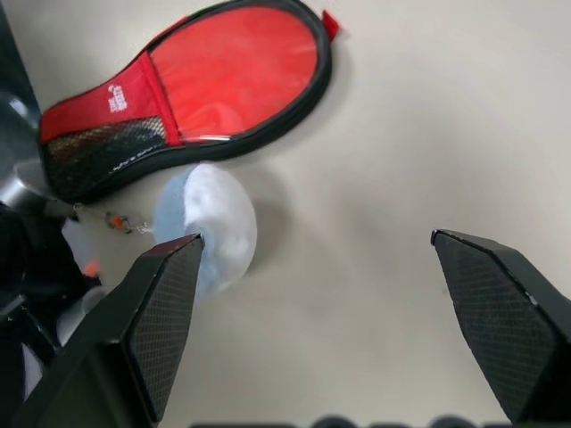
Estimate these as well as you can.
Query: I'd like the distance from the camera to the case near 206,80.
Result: I'd say 0.307 m.
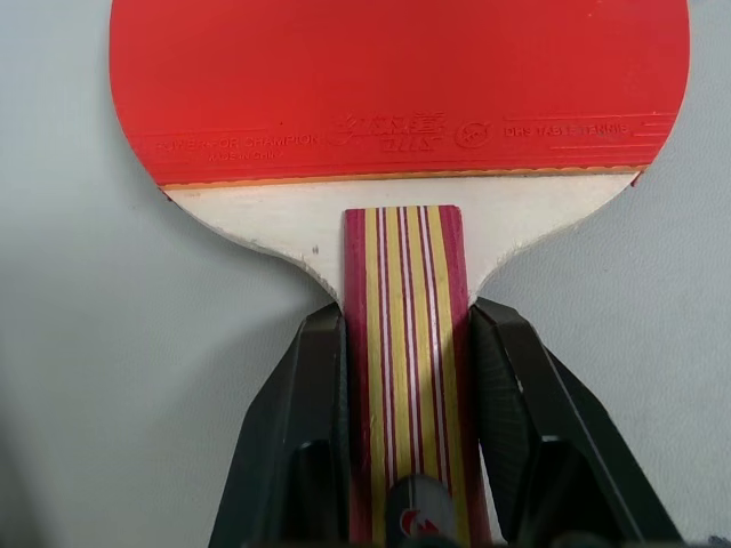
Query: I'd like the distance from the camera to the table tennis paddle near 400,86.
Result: I'd say 0.107 m.
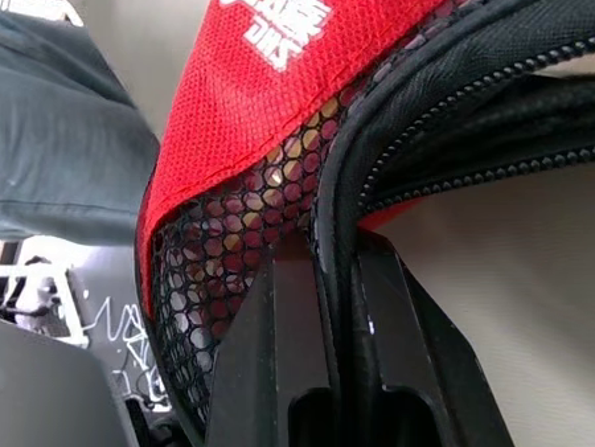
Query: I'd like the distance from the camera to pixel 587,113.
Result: I'd say 0.086 m.
